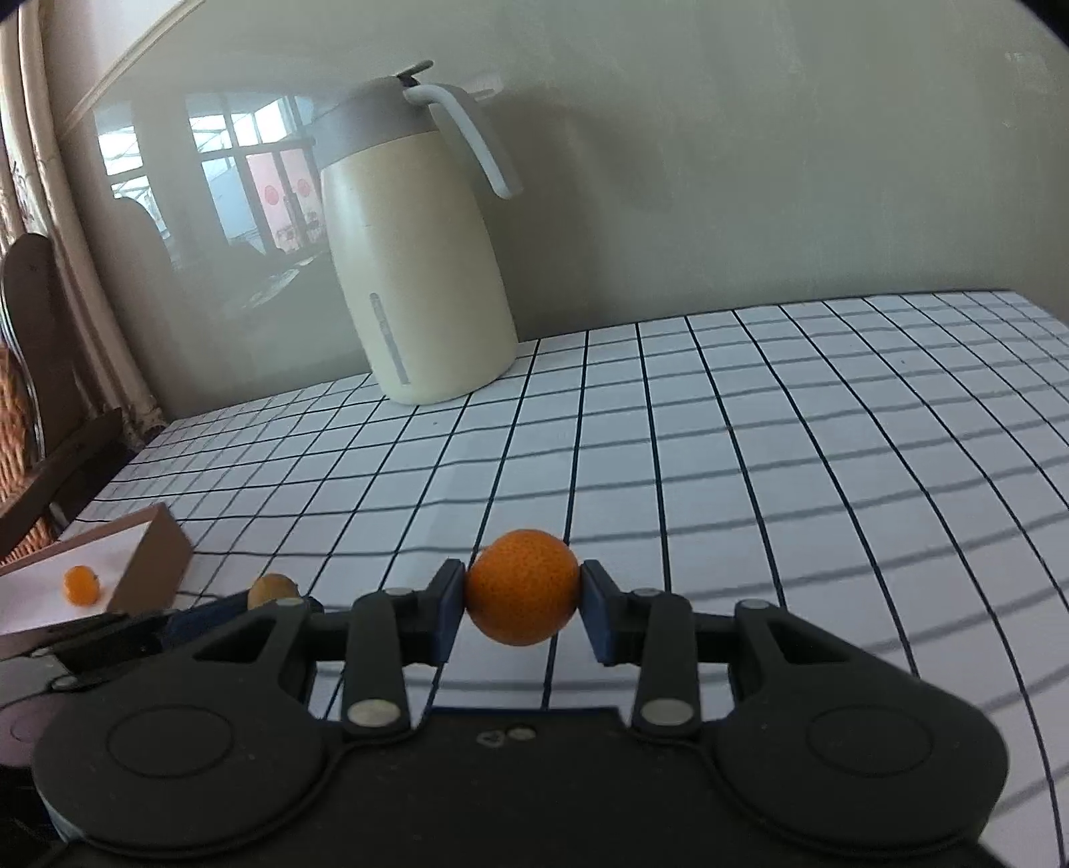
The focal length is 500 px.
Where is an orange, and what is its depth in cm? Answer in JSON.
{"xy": [521, 589], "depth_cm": 12.3}
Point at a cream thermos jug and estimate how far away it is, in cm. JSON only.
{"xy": [409, 242], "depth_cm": 34.3}
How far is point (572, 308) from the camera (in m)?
0.49
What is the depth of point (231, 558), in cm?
29.6
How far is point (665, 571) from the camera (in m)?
0.21
